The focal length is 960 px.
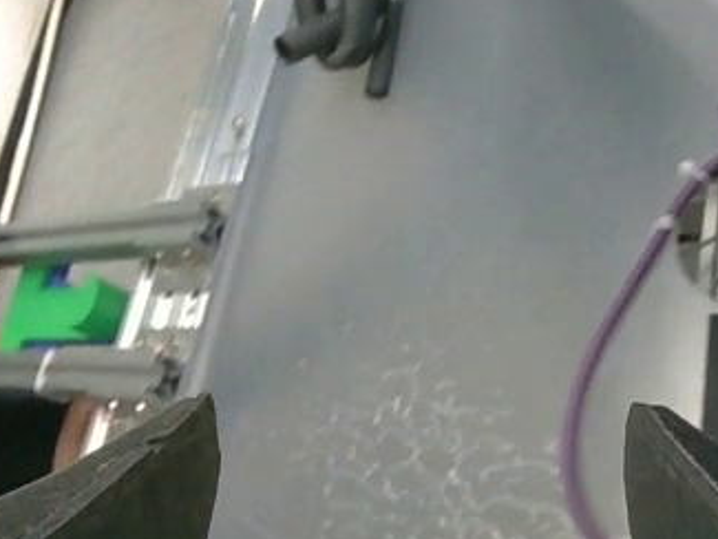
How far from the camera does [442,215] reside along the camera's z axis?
0.61 m

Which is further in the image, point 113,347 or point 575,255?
point 113,347

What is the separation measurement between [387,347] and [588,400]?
0.14 m

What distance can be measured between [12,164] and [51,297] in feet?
6.38

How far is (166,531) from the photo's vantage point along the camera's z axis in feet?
0.41

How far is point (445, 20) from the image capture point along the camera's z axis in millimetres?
684

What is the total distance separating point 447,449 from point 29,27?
2.48 m

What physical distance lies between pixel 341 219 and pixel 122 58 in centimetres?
201.4

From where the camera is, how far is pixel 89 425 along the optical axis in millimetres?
740

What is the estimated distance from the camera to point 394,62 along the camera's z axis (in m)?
0.70

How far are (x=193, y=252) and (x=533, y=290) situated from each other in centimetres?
29.4

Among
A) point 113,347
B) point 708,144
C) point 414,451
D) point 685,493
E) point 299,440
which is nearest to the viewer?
point 685,493

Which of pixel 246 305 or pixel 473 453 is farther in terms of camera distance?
pixel 246 305

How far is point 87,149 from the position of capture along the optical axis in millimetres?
2450

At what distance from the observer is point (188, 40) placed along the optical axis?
2.38 metres

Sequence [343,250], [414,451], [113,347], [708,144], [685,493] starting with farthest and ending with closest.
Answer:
[113,347] → [343,250] → [414,451] → [708,144] → [685,493]

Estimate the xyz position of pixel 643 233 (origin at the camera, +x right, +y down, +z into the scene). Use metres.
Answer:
(0.158, -0.020, 0.517)

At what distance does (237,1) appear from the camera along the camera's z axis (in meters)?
0.85

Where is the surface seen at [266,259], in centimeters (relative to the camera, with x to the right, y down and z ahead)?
(-6.4, -0.7, 69.3)

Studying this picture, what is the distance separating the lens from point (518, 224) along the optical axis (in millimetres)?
573

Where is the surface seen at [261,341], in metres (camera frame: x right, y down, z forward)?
(-0.065, 0.049, 0.662)

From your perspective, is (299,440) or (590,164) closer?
(590,164)

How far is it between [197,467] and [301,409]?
0.48 metres
